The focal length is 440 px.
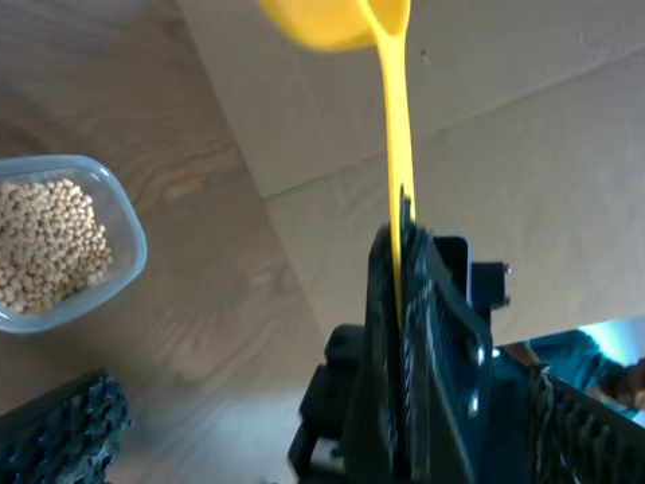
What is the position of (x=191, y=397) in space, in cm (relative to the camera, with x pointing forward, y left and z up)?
(50.4, 15.1, -17.9)

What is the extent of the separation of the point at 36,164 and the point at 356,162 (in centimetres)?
51.3

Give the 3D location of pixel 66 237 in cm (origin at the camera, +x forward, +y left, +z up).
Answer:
(37.0, 21.7, 0.4)

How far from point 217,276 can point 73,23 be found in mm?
358

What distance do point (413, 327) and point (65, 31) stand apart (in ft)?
1.849

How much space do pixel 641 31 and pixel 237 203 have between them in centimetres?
64.7

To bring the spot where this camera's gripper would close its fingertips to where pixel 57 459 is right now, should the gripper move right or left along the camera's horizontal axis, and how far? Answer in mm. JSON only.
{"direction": "left", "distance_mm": 48}

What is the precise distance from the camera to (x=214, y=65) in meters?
0.774

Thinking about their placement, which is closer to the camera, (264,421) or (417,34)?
(264,421)

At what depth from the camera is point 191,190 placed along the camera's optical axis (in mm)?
632

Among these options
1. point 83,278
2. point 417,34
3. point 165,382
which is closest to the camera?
point 83,278

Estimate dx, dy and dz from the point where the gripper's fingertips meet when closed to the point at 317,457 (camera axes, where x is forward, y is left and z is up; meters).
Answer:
(0.076, 0.002, -0.051)

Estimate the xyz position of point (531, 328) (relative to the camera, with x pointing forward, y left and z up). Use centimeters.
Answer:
(77.2, -37.3, -15.5)

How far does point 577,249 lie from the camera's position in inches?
27.83

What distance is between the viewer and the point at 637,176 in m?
0.651

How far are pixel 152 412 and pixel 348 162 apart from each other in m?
0.493

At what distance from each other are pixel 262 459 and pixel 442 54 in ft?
2.111

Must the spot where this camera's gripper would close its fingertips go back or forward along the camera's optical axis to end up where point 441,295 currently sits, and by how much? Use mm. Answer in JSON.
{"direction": "forward", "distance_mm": 36}

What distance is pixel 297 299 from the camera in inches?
33.15

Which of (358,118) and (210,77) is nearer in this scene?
(358,118)

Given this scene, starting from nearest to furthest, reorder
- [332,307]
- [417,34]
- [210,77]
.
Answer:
[417,34] → [210,77] → [332,307]

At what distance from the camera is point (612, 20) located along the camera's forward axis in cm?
59.8

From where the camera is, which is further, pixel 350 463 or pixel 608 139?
pixel 608 139

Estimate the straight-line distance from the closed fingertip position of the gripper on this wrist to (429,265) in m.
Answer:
0.048

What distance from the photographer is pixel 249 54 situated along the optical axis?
75.1 centimetres

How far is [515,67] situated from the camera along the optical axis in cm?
64.6

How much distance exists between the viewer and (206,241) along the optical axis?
0.628 metres
